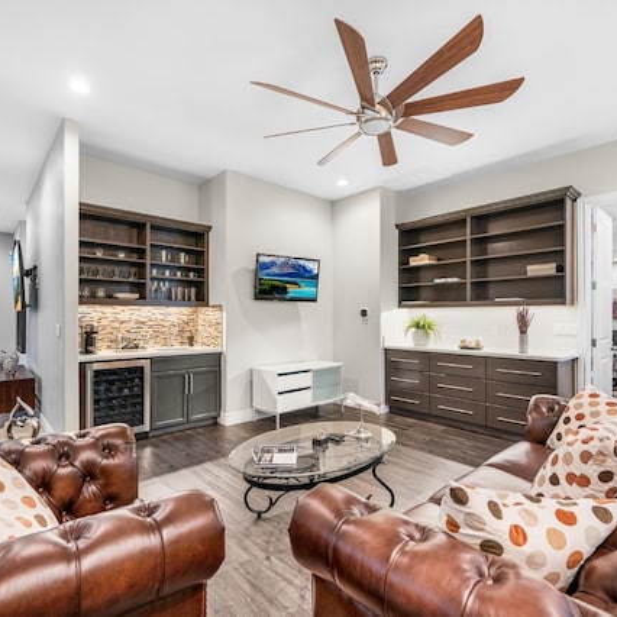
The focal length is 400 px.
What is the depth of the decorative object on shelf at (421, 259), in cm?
529.3
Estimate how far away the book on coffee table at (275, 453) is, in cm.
248.4
